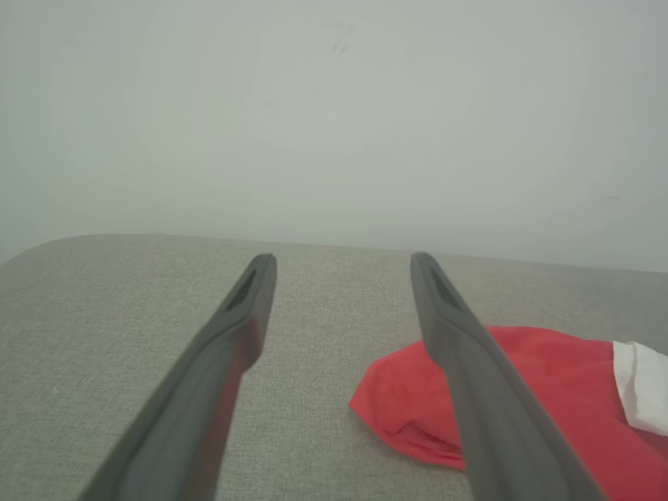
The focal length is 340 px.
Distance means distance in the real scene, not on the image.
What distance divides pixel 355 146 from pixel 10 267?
1.595 ft

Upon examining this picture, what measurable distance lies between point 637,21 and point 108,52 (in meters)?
0.818

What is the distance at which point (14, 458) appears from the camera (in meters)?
0.208

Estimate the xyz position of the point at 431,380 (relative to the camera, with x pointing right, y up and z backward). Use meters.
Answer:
(0.069, -0.092, -0.239)

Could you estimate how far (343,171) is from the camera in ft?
1.946

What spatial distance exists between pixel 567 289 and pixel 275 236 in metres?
0.480

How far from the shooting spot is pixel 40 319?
314 mm

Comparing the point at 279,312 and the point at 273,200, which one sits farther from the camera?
the point at 273,200

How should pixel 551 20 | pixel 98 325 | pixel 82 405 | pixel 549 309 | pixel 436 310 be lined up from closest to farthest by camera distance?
pixel 436 310 < pixel 82 405 < pixel 98 325 < pixel 549 309 < pixel 551 20

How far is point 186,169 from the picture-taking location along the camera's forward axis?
0.598 m

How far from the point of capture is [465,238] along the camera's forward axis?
25.65 inches

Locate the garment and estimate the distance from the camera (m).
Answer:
(538, 375), 0.260 m

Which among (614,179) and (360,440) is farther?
(614,179)

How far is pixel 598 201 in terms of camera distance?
0.609 m

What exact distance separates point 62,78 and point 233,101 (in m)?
0.269

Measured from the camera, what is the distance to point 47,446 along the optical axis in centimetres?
21.5

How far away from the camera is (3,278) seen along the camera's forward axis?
0.375 metres

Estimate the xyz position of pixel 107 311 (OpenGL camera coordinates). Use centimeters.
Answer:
(-21.1, -5.6, -32.7)
